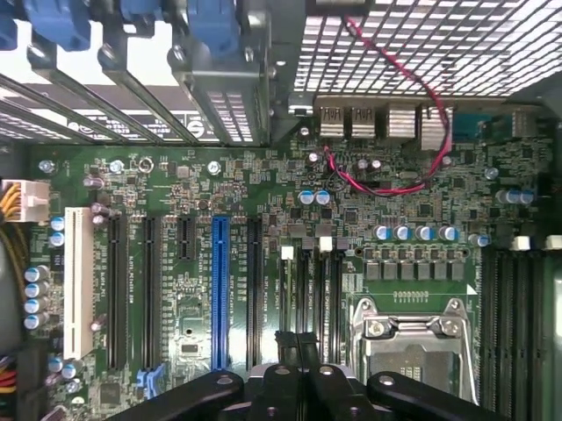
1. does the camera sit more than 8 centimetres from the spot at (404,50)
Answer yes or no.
yes
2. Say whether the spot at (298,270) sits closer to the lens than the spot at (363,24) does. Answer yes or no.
no
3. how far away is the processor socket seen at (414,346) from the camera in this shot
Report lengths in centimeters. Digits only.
21.1
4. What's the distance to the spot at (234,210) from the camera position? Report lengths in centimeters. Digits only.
21.1
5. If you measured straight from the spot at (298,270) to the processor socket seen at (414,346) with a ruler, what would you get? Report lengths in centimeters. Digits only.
8.5
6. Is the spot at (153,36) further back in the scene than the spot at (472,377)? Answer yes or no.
no
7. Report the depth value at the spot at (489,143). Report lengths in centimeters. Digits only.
21.4
